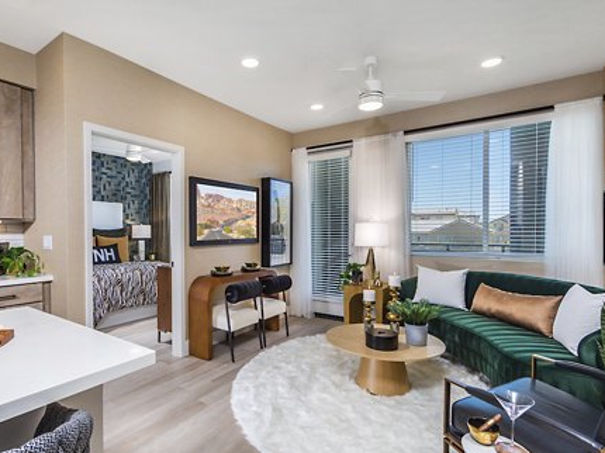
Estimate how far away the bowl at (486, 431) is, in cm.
121.6
